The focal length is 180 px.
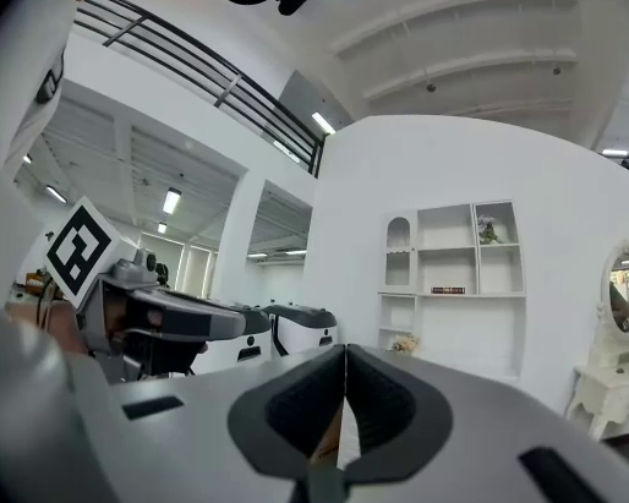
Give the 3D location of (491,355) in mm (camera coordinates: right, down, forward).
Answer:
(1186, 731, 813)

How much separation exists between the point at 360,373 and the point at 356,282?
1.735 meters

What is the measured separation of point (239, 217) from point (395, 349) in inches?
69.20

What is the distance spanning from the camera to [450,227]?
124.4cm

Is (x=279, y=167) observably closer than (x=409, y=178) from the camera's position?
No

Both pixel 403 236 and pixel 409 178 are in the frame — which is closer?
pixel 403 236

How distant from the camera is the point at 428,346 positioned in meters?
1.143

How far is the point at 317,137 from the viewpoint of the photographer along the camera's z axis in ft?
9.650

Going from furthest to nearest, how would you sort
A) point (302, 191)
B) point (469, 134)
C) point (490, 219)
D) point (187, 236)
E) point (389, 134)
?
1. point (187, 236)
2. point (302, 191)
3. point (389, 134)
4. point (469, 134)
5. point (490, 219)

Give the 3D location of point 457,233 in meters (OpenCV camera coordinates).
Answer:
(1.123, -0.155, 1.202)

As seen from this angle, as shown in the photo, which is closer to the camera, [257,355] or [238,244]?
[257,355]

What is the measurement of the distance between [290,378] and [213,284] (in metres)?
1.961

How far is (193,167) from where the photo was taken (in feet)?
7.493

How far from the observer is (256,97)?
6.991ft

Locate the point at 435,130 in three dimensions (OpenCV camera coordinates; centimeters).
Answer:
(124.0, -133.1, 151.8)

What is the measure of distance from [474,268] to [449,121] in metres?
1.608

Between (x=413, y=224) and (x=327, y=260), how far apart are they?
1092mm

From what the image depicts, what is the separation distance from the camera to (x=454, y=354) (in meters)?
0.996

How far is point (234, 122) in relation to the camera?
1759 millimetres

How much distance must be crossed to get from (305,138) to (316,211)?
1.402 meters

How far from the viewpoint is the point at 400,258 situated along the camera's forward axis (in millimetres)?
1255

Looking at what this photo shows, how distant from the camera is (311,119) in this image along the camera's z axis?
412.8cm

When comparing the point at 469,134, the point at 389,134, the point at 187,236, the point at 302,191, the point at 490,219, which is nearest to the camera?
the point at 490,219
